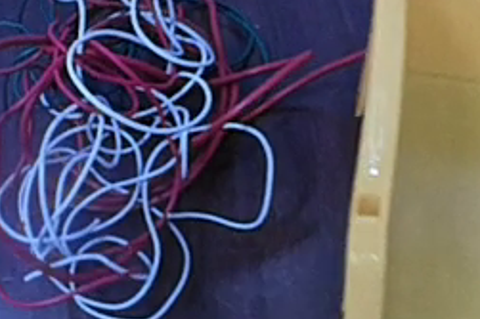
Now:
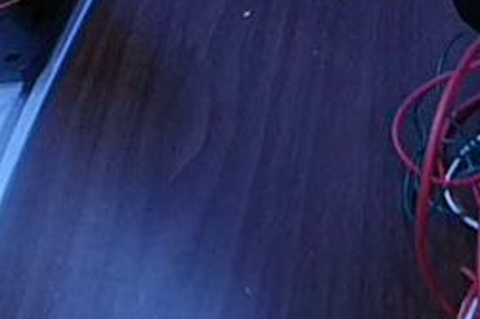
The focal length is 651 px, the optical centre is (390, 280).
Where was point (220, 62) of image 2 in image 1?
out of view
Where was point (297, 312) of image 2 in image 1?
out of view
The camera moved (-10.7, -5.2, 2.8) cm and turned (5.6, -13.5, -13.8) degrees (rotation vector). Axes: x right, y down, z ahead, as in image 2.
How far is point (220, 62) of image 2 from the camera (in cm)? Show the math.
Match in image 1: out of view, so can't triangulate
Depth ≈ 31.4 cm
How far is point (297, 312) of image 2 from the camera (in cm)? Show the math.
Match in image 1: out of view, so can't triangulate
Depth ≈ 25.1 cm
